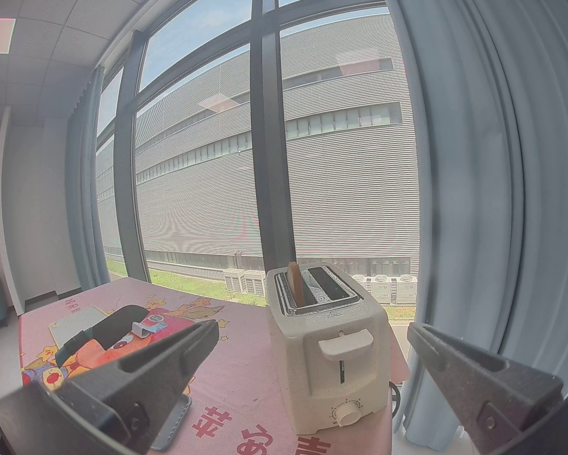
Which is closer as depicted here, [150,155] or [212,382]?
[212,382]

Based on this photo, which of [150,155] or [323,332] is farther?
[150,155]

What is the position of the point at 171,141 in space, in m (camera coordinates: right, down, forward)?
(-0.719, -0.532, 1.145)

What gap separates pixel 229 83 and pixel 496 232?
121.1 centimetres

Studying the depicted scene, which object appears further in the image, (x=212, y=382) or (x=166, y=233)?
(x=166, y=233)

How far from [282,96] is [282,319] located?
0.85 m

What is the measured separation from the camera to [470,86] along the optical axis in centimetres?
29.9

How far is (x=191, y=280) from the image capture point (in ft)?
4.05

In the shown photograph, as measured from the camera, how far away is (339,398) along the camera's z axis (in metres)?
0.17

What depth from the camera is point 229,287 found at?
1063 mm

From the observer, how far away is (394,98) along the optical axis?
1.800 feet

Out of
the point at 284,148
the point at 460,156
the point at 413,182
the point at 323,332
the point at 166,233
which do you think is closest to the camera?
the point at 323,332

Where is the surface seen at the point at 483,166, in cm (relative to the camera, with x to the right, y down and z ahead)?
(46.6, -14.8, 32.2)

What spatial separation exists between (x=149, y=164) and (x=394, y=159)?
156.7 cm

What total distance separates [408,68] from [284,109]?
1.594 feet

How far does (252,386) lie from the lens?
0.28 meters

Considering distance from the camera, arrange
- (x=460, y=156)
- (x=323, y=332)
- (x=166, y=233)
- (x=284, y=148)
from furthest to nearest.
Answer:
1. (x=166, y=233)
2. (x=284, y=148)
3. (x=460, y=156)
4. (x=323, y=332)

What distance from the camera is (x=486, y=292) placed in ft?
1.12

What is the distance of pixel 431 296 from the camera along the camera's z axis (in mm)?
486

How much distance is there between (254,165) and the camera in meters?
0.78

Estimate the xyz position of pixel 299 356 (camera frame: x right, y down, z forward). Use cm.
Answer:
(1.2, 12.2, 17.2)

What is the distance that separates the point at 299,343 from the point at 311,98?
80.3 cm

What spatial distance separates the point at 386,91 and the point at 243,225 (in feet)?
2.62
